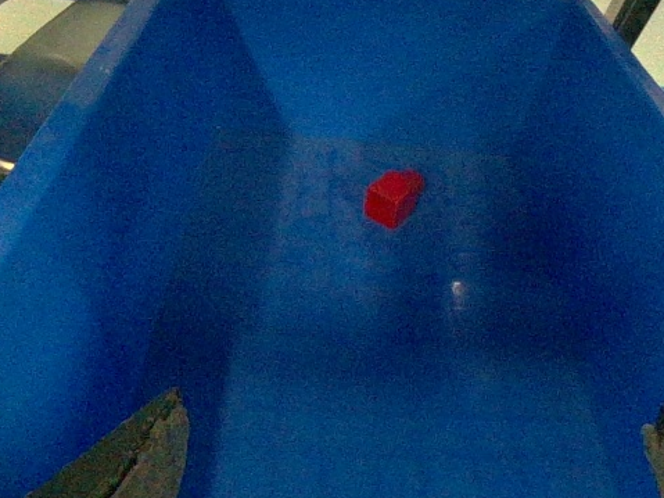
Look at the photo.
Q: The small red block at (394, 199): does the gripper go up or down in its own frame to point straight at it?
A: down
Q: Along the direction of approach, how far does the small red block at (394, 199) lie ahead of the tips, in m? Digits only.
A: 0.376
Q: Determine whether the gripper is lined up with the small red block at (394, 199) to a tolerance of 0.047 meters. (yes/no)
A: no
